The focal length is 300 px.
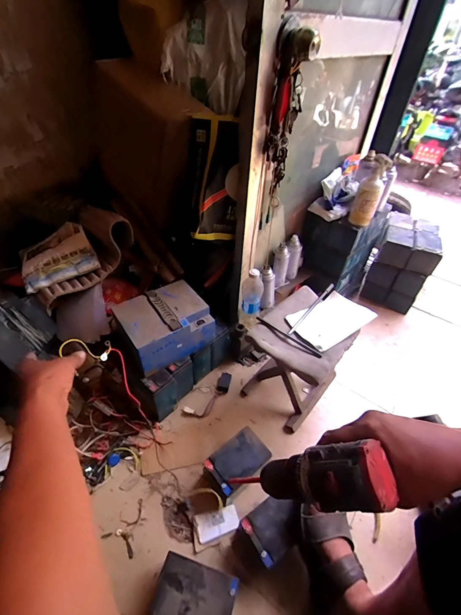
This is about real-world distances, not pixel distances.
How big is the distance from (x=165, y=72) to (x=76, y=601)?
107.2cm

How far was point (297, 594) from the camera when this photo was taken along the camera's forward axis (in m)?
0.633

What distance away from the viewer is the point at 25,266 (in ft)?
2.918

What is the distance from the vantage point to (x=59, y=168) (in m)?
1.192

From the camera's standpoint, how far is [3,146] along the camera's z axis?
1009 millimetres

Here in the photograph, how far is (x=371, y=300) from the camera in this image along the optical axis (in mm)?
1375

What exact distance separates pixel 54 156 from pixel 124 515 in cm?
125.6

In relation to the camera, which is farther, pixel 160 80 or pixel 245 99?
pixel 160 80

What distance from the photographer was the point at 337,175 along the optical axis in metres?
1.091

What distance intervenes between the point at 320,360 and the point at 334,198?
652 millimetres

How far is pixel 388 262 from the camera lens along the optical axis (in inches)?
49.43

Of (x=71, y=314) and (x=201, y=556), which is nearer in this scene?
(x=201, y=556)

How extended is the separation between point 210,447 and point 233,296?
473 mm

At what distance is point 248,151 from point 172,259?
1.319 ft

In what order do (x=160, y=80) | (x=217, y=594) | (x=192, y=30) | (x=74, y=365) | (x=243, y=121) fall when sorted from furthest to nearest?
(x=160, y=80), (x=192, y=30), (x=243, y=121), (x=217, y=594), (x=74, y=365)

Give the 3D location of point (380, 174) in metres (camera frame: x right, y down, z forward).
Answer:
(0.484, -0.428, 0.959)

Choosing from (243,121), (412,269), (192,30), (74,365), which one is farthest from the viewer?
(412,269)

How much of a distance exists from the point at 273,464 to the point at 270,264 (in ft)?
2.506

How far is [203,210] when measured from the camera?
2.621 feet

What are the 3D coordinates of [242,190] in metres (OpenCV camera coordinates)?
(0.033, -0.306, 0.778)

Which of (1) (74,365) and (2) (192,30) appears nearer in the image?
(1) (74,365)

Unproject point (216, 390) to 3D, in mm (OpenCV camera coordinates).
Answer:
(-45, 272, 970)

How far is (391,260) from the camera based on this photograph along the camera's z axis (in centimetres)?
124.5
